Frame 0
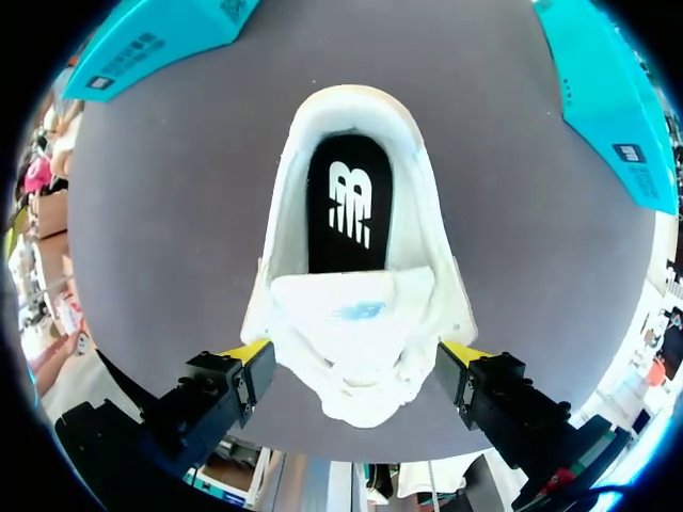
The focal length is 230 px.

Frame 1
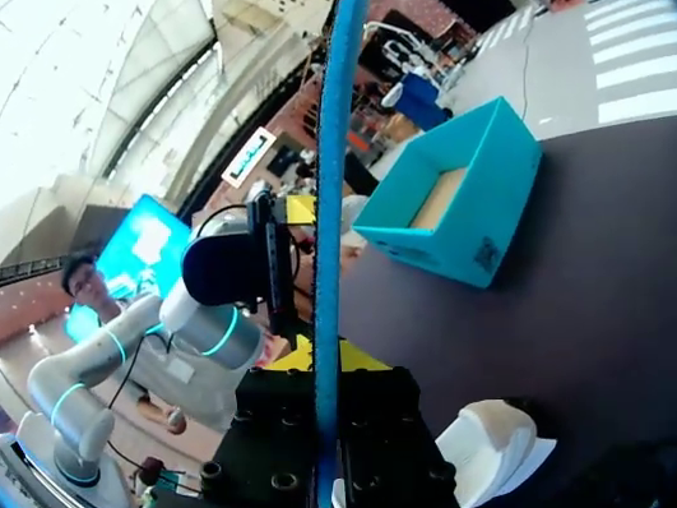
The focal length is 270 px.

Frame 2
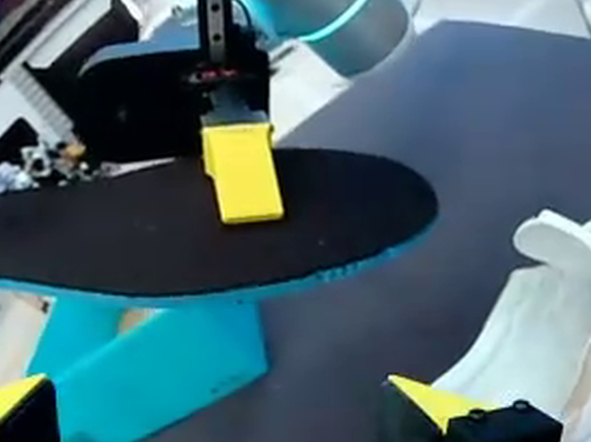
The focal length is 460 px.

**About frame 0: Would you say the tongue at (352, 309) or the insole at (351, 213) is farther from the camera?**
insole

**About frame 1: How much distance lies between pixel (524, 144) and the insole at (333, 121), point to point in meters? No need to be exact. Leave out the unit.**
0.47

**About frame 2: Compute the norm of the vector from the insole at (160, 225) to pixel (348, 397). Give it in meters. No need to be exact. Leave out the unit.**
0.31

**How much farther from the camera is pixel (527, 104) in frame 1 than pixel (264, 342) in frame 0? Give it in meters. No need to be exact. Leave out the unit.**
1.60

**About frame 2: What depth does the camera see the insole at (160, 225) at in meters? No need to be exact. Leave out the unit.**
0.16

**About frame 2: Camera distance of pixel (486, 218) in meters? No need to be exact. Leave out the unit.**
0.46

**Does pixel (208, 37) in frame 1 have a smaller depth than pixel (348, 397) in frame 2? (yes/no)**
No

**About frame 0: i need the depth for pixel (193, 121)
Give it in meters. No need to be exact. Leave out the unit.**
0.16

